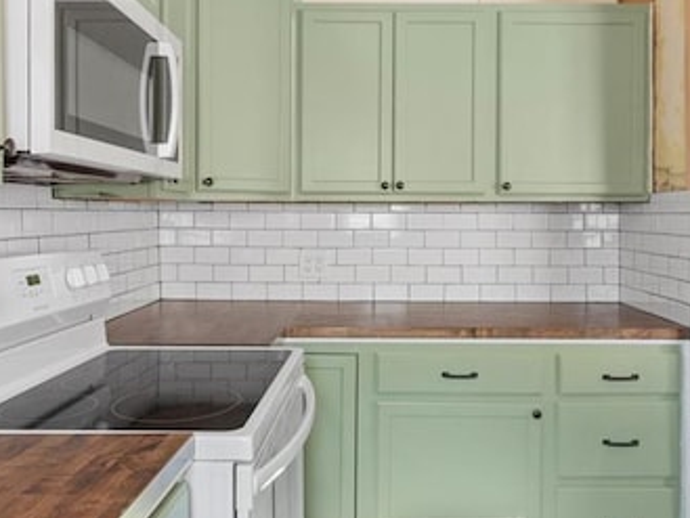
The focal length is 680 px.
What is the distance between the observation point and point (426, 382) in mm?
2317

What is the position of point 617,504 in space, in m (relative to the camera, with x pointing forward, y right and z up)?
(2.29, 0.93, -0.83)

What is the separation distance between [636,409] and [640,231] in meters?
0.73

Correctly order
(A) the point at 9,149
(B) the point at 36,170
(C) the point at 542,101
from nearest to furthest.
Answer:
(A) the point at 9,149 < (B) the point at 36,170 < (C) the point at 542,101

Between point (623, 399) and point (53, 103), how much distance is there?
6.38 feet

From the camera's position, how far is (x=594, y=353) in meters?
2.26

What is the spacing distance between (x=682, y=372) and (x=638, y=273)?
519 millimetres

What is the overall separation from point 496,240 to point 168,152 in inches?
62.3

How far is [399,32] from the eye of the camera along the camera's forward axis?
257cm

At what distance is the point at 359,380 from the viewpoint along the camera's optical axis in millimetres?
2330

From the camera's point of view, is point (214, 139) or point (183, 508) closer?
point (183, 508)

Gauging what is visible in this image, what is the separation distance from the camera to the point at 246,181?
8.22ft

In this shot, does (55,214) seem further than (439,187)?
No

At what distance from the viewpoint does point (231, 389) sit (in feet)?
5.11

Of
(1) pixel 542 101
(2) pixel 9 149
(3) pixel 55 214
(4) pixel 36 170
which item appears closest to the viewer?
(2) pixel 9 149

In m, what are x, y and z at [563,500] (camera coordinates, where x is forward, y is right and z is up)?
(2.31, 0.74, -0.82)

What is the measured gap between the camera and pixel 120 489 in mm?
979

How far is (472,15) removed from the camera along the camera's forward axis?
101 inches

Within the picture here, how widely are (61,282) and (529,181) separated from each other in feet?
5.55

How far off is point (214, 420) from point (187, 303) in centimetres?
164

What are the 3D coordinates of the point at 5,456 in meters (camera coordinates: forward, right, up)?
(1.12, -0.54, -0.31)

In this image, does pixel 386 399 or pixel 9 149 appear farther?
pixel 386 399

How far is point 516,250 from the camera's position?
2.86m
